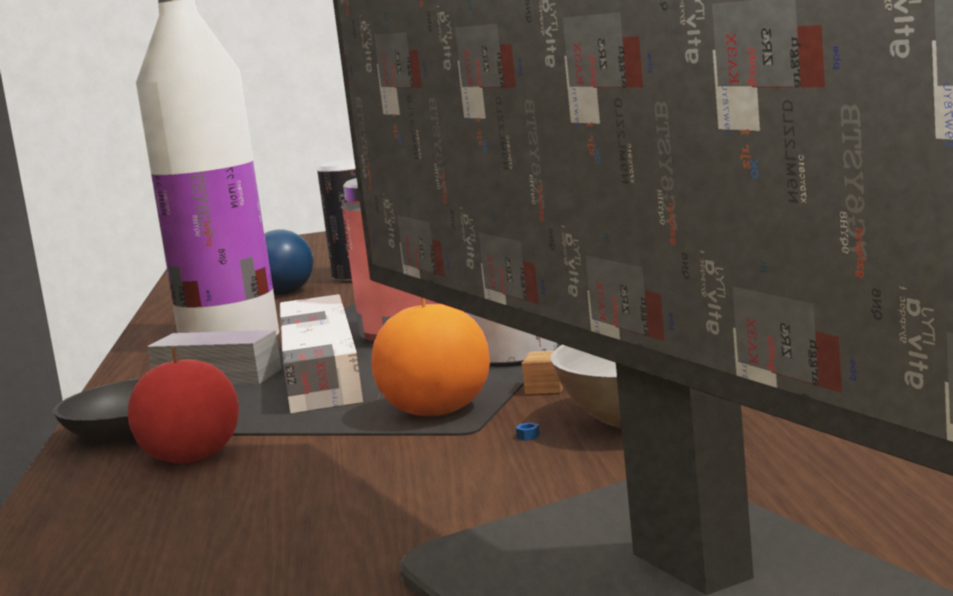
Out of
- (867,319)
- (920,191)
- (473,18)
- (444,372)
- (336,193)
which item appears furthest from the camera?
(336,193)

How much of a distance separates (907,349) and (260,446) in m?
0.531

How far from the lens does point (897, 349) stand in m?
0.406

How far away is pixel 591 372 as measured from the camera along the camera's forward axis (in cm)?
84.8

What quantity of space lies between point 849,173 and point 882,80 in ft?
0.109

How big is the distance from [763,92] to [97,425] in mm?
567

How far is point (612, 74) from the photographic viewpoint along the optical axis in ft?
1.698

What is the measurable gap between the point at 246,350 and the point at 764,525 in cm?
49.5

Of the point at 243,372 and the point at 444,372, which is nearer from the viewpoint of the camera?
the point at 444,372

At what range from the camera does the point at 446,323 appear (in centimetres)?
84.0

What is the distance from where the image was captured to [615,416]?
0.778 metres

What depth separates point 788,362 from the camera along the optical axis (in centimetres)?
45.5

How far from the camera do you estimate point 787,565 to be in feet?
1.866

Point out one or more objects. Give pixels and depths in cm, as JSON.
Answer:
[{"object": "bottle", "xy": [204, 177], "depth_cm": 109.1}, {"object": "cube", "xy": [540, 375], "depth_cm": 88.7}]

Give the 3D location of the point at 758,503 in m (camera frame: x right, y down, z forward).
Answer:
(0.144, 0.104, 0.666)

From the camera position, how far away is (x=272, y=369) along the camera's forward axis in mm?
1017

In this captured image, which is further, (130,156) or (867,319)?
(130,156)

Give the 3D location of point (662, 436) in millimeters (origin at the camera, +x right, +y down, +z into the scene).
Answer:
(79, 59, 556)
